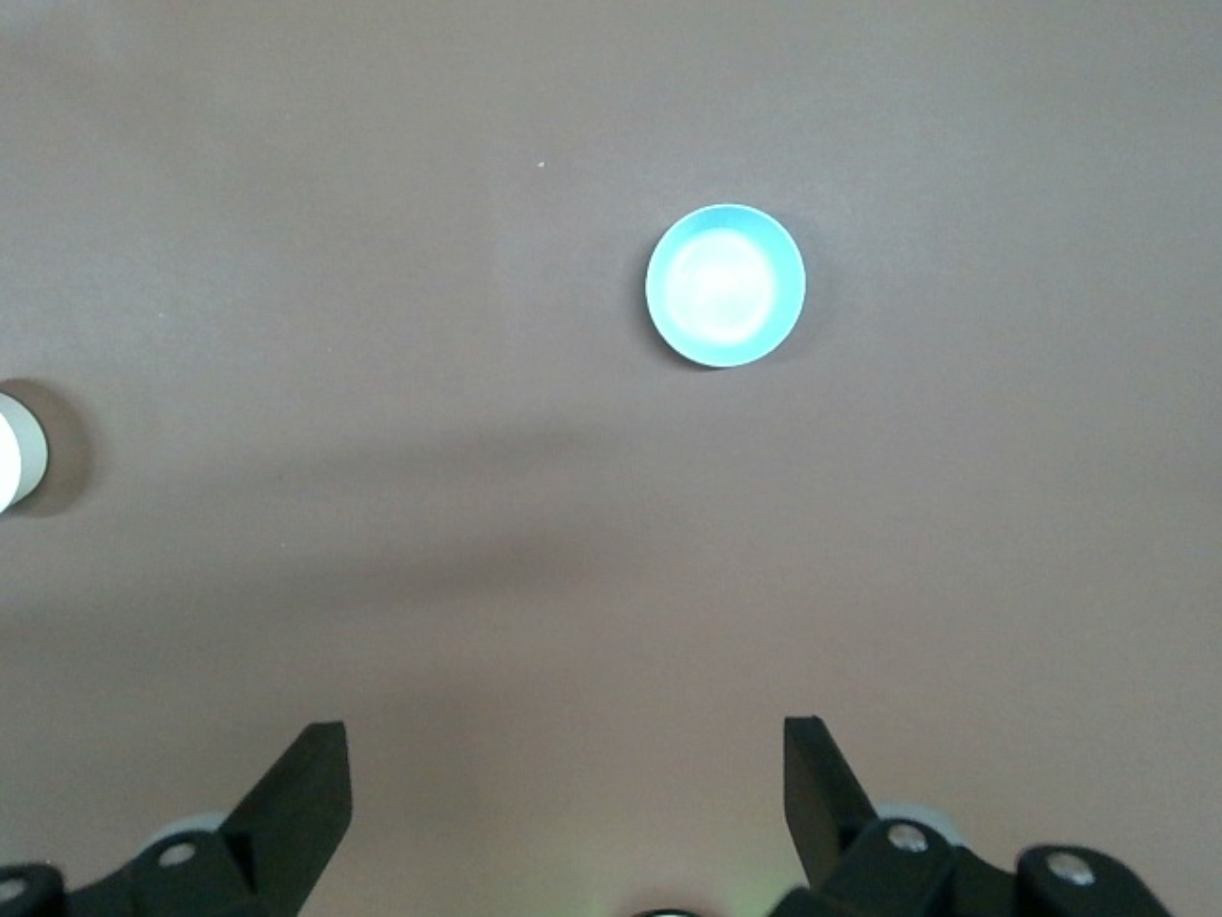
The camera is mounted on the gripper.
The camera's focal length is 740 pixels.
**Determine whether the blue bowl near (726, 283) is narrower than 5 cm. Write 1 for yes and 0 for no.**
0

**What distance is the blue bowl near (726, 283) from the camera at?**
59.5 cm

